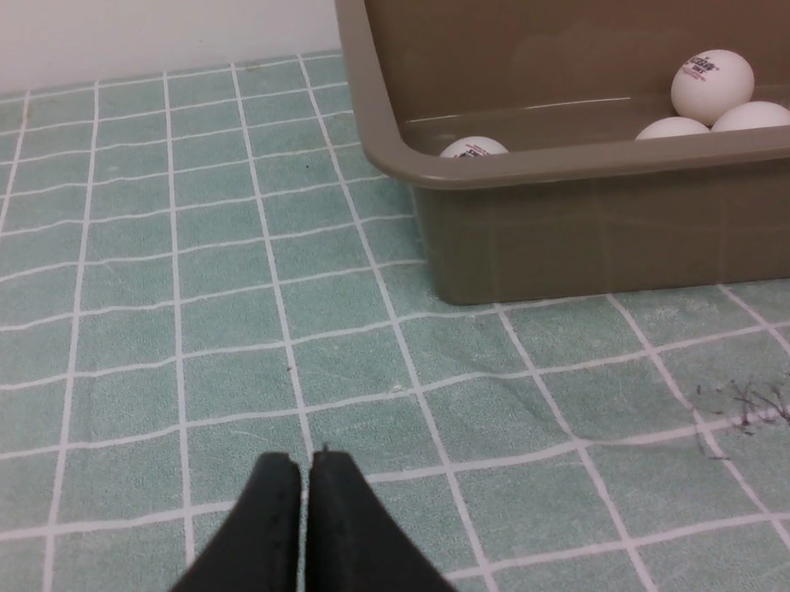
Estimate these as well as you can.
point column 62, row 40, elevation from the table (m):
0.03
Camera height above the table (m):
0.23
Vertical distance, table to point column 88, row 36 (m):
0.03
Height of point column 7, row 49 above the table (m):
0.03
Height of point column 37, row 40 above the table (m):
0.03
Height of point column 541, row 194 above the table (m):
0.07
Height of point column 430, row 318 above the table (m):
0.00
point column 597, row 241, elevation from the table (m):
0.04
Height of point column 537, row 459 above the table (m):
0.00
